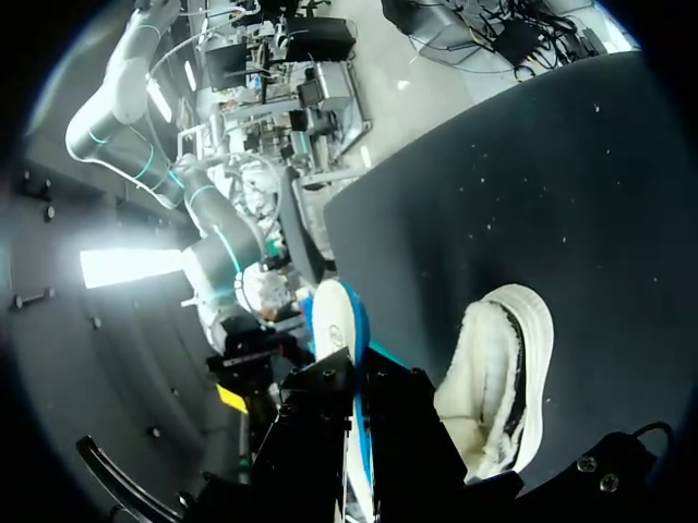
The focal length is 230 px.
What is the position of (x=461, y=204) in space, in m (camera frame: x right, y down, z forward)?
(0.104, -0.063, 0.204)

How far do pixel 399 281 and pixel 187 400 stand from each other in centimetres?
397.7

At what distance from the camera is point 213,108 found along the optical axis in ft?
3.954

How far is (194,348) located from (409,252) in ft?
14.918

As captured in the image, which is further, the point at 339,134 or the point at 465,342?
the point at 339,134

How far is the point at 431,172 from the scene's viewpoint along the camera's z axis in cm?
22.8

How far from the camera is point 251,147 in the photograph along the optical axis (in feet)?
9.636

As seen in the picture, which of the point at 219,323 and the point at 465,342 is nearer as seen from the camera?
the point at 465,342

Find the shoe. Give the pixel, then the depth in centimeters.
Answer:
(496,381), 15.4 centimeters

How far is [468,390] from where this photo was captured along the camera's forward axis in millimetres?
186

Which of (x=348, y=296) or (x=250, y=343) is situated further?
(x=250, y=343)

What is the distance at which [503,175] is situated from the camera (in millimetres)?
149

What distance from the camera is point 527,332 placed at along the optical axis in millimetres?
131

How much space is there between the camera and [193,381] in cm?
285.0

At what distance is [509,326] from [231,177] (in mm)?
2154

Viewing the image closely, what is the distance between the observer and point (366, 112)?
145.5 cm

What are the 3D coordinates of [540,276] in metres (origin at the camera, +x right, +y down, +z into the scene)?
(0.148, 0.006, 0.142)

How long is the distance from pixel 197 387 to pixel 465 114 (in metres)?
4.559
